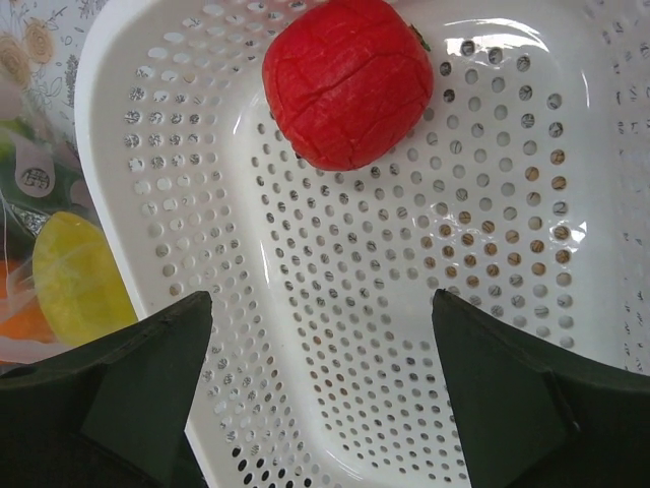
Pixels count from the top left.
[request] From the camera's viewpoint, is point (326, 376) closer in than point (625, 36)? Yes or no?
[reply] No
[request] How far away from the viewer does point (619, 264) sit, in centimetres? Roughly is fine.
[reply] 18 centimetres
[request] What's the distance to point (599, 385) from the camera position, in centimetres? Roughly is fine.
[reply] 6 centimetres
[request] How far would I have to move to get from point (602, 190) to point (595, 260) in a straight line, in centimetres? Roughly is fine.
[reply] 3 centimetres
